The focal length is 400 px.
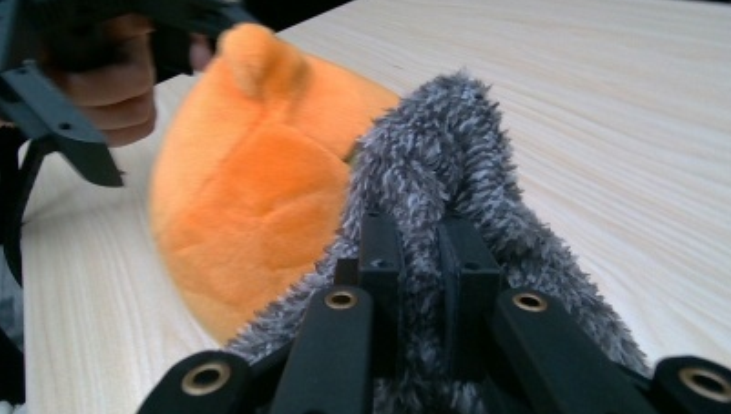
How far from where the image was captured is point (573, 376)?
5.1 cm

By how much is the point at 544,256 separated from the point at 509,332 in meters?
0.04

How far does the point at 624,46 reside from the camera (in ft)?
1.13

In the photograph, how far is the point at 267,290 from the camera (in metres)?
0.14

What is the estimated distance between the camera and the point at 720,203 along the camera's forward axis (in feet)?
0.67

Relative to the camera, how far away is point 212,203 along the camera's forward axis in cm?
13.8

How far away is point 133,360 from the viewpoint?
0.672ft

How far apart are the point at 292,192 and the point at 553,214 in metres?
0.15

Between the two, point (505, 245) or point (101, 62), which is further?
point (101, 62)

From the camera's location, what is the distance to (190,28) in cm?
17.4

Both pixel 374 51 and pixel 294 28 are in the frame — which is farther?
pixel 294 28

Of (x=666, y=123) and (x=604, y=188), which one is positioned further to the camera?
(x=666, y=123)

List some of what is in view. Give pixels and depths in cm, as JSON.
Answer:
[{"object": "grey fuzzy cloth", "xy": [460, 163], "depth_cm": 9.3}]

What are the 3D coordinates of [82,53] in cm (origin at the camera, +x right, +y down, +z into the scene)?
(-12.6, -6.8, 17.7)

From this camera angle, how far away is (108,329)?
0.730 ft

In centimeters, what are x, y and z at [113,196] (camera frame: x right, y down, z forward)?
(-20.3, -0.9, 32.0)

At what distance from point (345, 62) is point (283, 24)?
0.805 feet

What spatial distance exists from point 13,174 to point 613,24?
0.58 meters
